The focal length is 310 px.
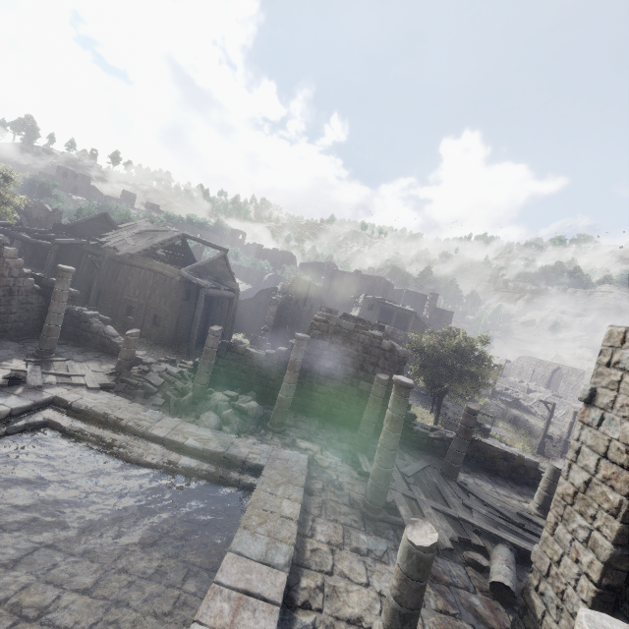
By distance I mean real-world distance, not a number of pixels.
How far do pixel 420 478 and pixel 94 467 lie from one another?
10.5 m

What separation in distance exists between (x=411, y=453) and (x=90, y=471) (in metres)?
12.1

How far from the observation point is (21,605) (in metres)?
4.83

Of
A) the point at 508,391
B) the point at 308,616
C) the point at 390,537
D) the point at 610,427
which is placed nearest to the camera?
the point at 610,427

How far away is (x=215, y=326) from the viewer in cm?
1281

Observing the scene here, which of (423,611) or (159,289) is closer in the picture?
(423,611)

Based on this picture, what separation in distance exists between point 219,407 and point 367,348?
7013 millimetres

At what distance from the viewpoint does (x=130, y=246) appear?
82.9 feet

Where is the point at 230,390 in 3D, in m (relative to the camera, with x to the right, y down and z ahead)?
(-3.91, 3.55, 14.65)

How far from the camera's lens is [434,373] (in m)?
25.5

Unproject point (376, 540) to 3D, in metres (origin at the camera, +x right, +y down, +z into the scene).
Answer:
(1.59, 5.75, 8.02)

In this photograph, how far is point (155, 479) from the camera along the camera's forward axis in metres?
8.46

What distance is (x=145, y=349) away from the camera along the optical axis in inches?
827

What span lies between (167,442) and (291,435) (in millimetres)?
4676

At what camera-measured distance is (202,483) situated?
8789 mm

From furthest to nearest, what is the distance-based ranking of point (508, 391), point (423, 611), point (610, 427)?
point (508, 391) → point (423, 611) → point (610, 427)

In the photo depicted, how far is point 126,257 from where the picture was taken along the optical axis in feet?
80.5

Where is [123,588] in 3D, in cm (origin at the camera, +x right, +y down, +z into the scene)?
(-333, 477, 548)

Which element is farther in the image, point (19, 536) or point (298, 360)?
point (298, 360)

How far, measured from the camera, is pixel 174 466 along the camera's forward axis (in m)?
9.12

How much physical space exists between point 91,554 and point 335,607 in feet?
15.4

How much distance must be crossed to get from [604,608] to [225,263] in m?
28.4

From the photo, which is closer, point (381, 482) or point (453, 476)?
point (381, 482)
